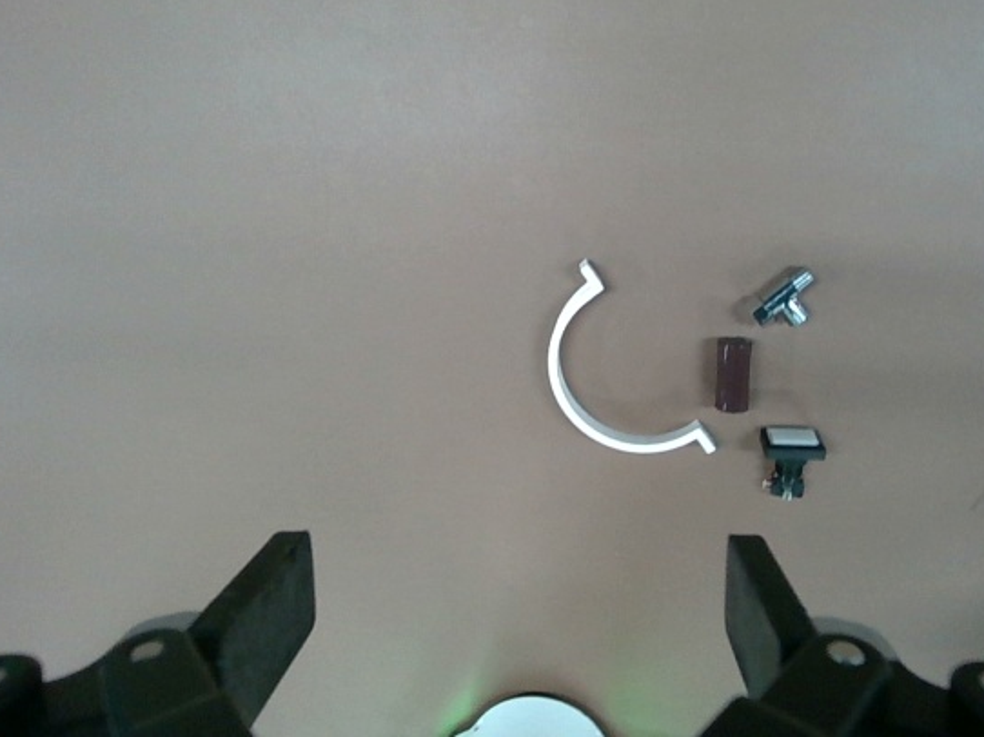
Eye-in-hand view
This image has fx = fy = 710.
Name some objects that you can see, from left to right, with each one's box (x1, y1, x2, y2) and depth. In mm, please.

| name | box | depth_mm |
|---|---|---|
| white curved plastic part | [548, 260, 715, 454] | 614 |
| dark brown cylinder | [715, 338, 752, 412] | 592 |
| black clamp | [761, 427, 826, 501] | 595 |

